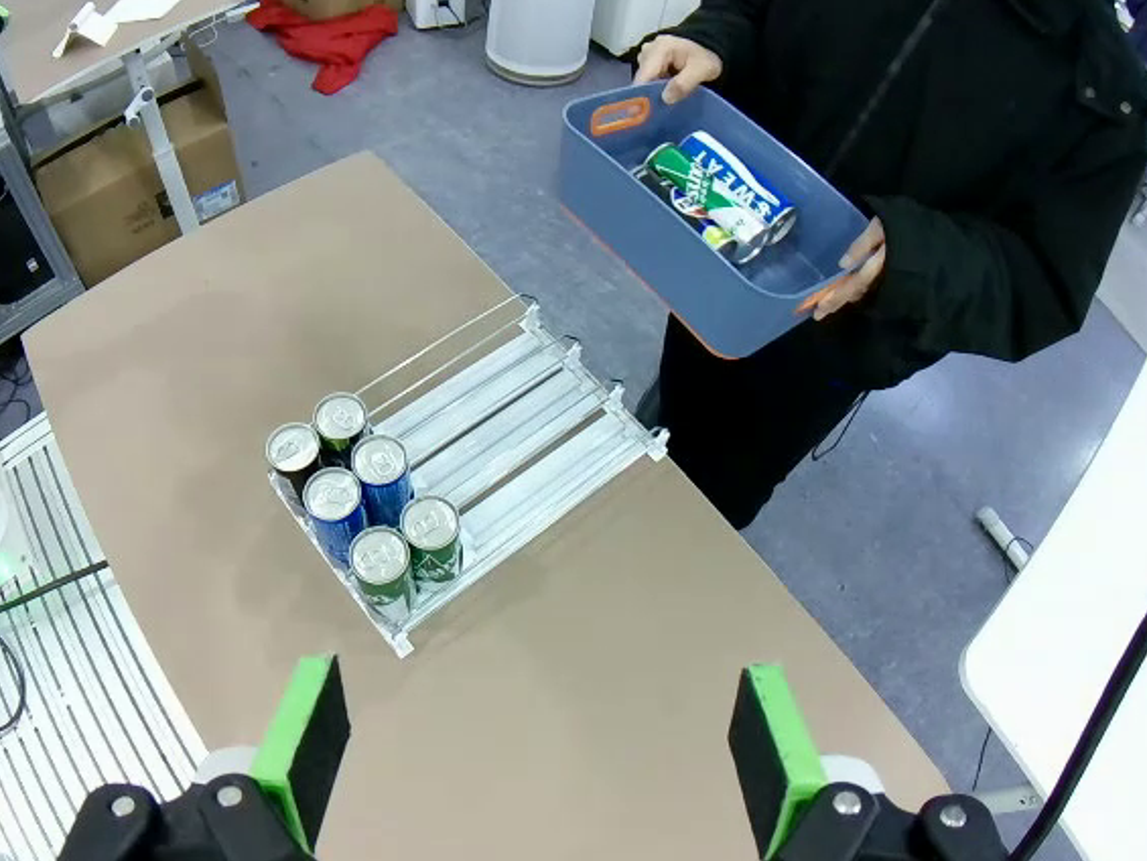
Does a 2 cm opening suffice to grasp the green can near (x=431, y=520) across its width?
no

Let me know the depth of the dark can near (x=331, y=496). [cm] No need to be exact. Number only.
63

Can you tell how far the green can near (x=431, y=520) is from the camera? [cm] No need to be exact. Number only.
63

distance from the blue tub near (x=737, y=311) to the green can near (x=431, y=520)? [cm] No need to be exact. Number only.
31

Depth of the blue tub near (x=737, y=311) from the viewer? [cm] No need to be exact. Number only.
57

